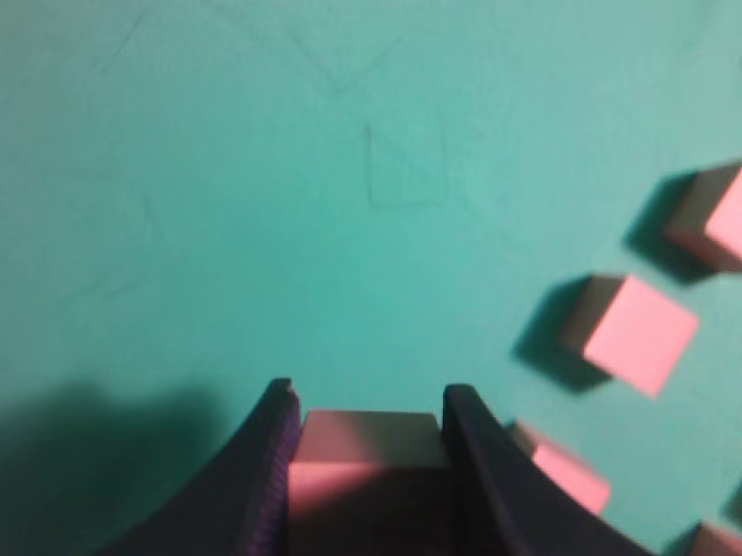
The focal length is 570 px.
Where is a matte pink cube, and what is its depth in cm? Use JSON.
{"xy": [627, 329], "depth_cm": 19.7}
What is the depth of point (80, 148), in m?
0.215
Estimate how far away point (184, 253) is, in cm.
21.7
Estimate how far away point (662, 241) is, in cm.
22.4
